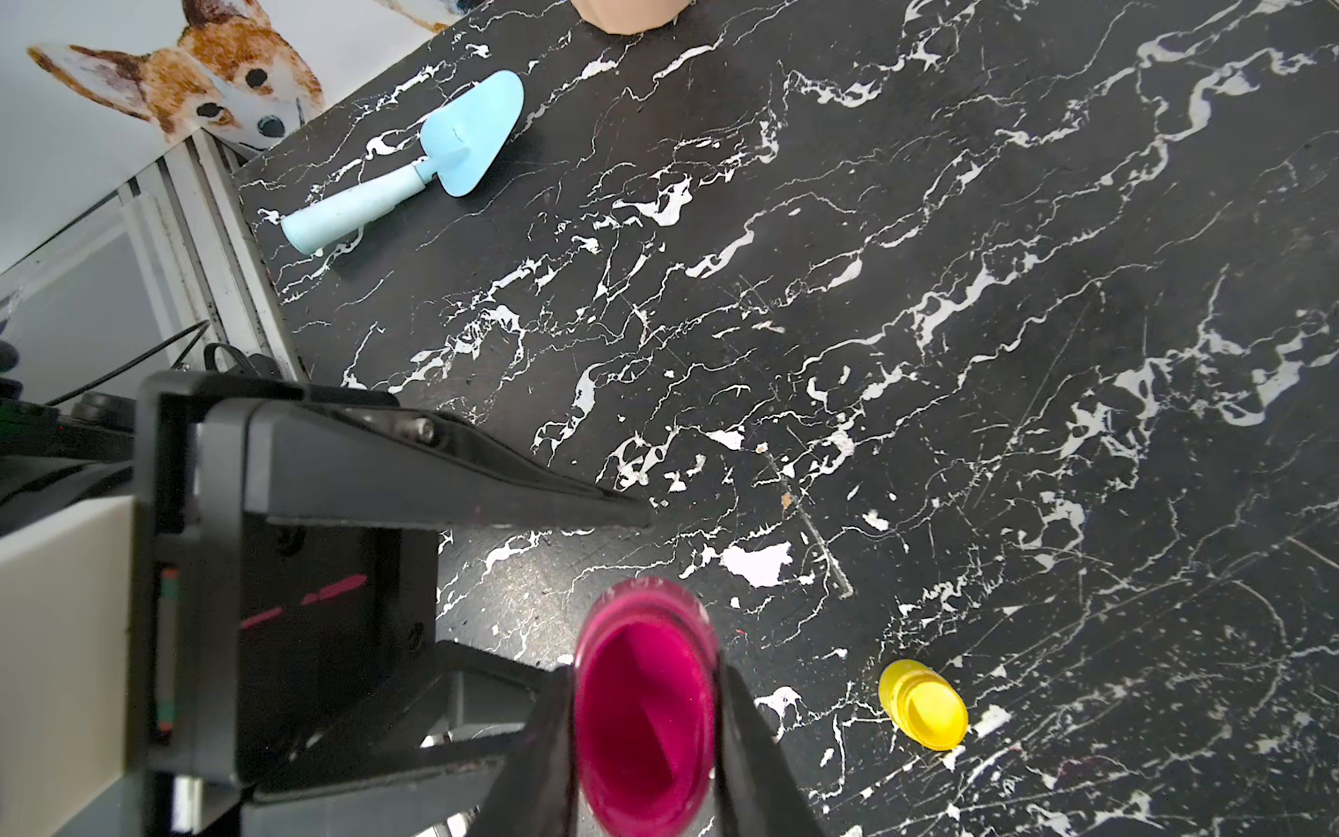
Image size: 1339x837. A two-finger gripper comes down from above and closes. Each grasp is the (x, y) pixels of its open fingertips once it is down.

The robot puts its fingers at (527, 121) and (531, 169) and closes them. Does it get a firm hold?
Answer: No

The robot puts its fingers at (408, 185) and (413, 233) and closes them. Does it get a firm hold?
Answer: No

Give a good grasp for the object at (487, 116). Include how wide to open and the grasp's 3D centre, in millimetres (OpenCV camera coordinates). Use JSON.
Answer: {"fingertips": [[396, 155], [424, 218]], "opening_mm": 59, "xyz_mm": [-182, -168, 355]}

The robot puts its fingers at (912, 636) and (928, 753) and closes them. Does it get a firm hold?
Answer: Yes

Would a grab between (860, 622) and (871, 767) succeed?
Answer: No

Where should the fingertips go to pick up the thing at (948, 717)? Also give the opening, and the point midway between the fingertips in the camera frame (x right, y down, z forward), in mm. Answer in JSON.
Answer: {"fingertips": [[880, 734], [945, 654]], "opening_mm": 53, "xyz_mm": [143, 137, 255]}

